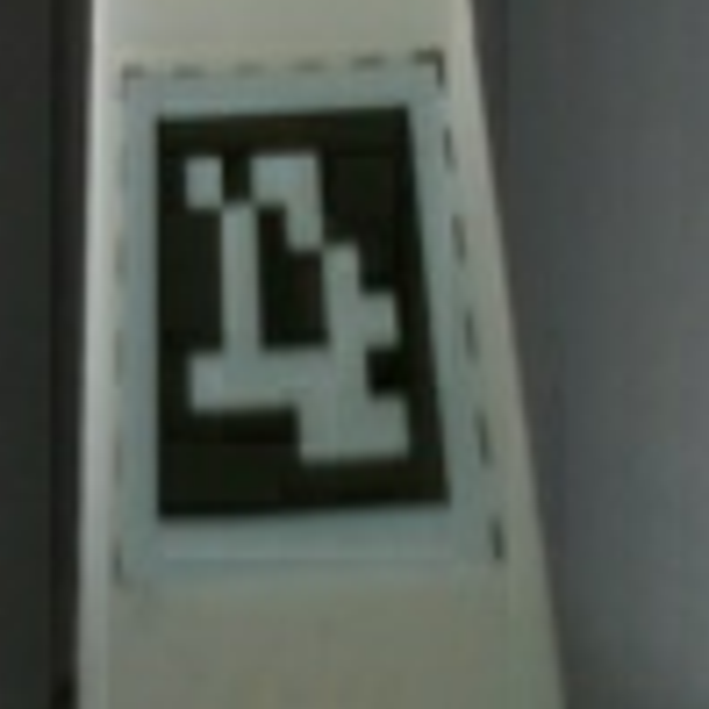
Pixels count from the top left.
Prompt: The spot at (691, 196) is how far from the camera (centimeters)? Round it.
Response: About 31 centimeters from the camera.

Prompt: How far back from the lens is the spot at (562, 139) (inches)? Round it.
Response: I'd estimate 12 inches.

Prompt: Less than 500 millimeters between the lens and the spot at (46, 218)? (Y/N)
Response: Y

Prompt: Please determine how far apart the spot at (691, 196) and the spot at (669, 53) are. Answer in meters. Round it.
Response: About 0.03 meters, straight-line.

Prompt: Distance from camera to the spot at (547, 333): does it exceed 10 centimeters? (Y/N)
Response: Y

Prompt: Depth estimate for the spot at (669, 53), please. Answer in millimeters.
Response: Close to 285 millimeters.

